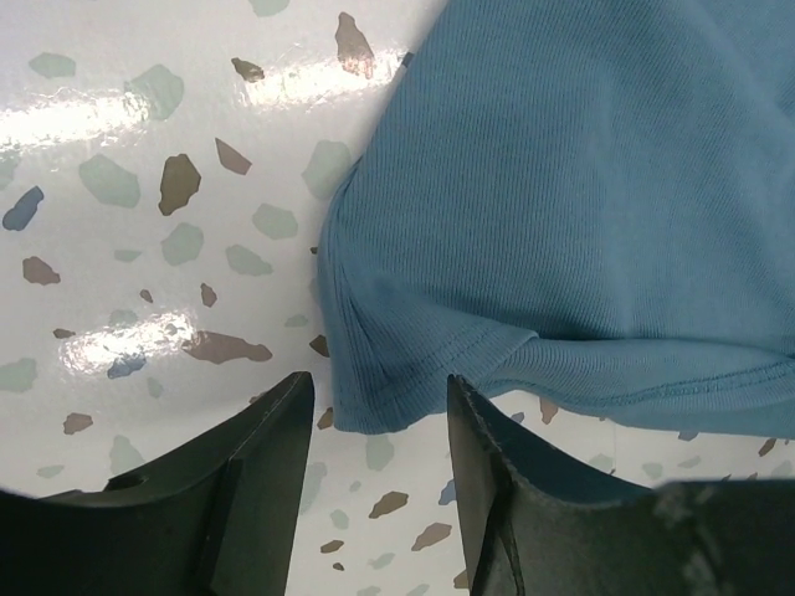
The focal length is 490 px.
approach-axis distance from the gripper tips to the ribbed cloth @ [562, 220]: 6.8 centimetres
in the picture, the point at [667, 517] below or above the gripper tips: Below
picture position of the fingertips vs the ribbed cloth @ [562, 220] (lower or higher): Lower
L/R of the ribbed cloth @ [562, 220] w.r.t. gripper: Right
